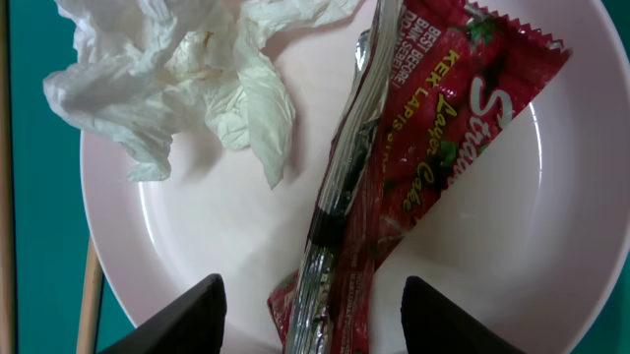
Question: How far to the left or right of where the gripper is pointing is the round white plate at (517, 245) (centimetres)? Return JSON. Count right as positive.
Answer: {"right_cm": 6.4}

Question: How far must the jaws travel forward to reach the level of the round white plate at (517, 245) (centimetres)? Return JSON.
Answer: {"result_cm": 1.0}

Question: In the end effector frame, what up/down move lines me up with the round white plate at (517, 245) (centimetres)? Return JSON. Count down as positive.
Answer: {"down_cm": -1.0}

